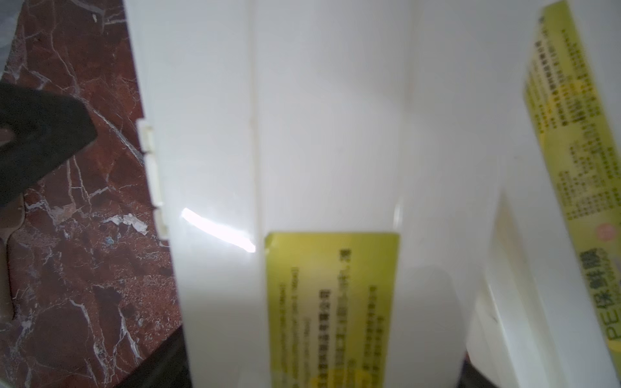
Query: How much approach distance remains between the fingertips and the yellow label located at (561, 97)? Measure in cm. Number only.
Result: 5.2
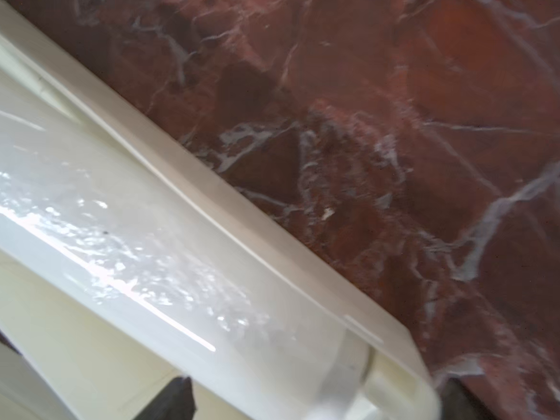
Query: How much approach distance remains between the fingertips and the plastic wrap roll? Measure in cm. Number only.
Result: 4.2
